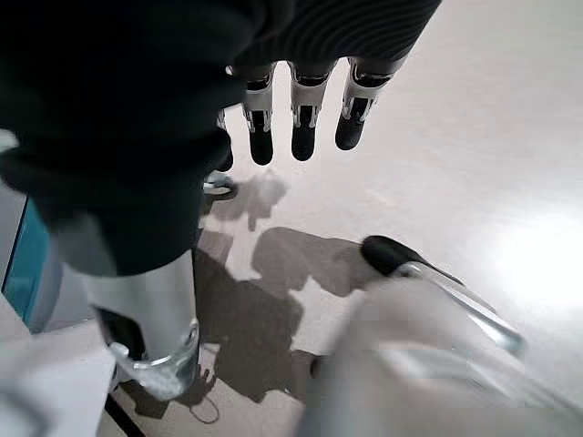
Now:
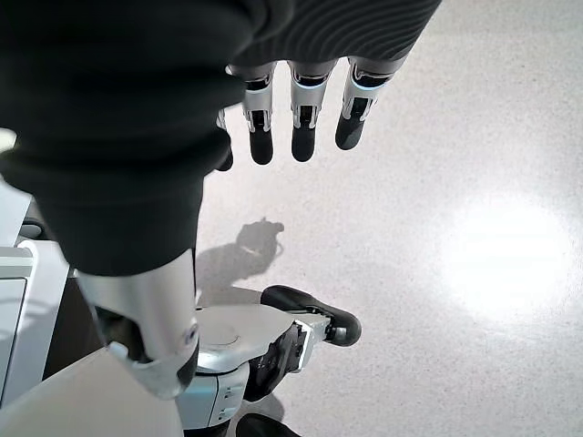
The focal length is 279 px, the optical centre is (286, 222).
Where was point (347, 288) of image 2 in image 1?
[454, 251]
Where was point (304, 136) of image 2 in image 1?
on the gripper
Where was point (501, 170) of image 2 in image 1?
out of view
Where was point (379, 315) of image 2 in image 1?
[484, 284]
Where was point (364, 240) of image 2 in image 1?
[488, 208]
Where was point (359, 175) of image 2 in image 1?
[502, 137]
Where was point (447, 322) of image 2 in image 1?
[557, 307]
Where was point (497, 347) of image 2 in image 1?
out of view
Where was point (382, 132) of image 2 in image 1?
[544, 93]
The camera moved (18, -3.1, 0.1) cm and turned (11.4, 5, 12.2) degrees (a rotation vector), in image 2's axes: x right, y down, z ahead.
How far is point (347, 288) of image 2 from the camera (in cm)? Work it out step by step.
In image 1: (454, 251)
Lens distortion: small
Without the rotation = (454, 251) rotated by (-11.4, -5, -12.2) degrees = (435, 272)
Parallax in x = 435 − 347 = 88 px
Pixels from centre = 435 − 286 = 149 px
Depth = (focal length × move right − pixels from centre × move ahead) ÷ parallax = (279 × 18 − 149 × 0.1) ÷ 88 = (5022 − 14.9) ÷ 88 = 5007.1 ÷ 88 = 56.9 cm
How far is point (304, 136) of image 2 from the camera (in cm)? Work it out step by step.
In image 1: it moves with the camera, so can't triangulate
Estimated depth ≈ 16.2 cm
